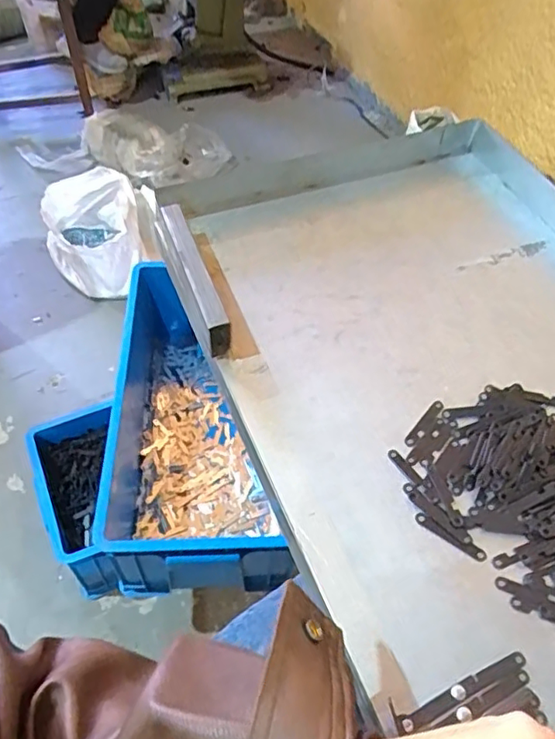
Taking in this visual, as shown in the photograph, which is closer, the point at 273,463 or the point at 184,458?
the point at 273,463

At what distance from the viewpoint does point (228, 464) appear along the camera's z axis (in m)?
1.10

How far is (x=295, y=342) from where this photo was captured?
521mm

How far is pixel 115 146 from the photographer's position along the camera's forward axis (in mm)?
2190

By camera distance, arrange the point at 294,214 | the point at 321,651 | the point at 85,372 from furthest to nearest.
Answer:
the point at 85,372 > the point at 294,214 > the point at 321,651

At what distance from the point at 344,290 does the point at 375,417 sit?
0.15 m

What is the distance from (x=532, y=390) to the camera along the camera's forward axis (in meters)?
0.49

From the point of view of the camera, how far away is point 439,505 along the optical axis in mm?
420

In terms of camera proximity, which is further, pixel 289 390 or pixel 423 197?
pixel 423 197

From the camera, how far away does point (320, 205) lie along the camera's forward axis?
657 mm

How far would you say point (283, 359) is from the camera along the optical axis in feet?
1.66

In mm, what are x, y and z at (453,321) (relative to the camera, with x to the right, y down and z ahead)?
(163, -45, 540)

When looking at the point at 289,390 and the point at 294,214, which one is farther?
the point at 294,214

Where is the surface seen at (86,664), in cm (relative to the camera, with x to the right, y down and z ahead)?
(-10.1, 15.6, 30.8)

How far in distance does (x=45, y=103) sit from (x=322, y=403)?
2481 millimetres

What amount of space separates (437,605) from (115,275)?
4.710 feet

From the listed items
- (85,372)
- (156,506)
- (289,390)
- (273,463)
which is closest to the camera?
(273,463)

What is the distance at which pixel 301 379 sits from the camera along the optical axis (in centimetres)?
48.9

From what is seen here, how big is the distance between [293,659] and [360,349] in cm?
30.1

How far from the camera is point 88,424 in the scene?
1211 millimetres

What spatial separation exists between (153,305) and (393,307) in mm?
772

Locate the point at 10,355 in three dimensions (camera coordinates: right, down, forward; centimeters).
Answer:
(-71.5, -3.8, 155.9)

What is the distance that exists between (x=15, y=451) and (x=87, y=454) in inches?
11.70
